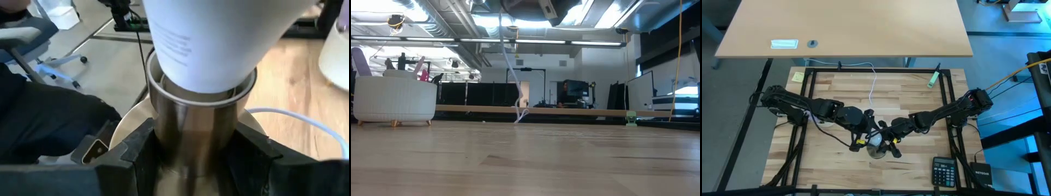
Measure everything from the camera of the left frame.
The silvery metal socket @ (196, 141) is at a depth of 7.1 cm.
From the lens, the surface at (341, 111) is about 28.7 cm away.
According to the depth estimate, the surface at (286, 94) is 32.9 cm from the camera.
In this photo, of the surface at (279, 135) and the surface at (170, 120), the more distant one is the surface at (279, 135).
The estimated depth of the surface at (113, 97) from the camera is 128.7 cm.
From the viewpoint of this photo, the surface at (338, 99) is 30.2 cm away.
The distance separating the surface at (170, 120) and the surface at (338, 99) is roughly 36.7 cm.
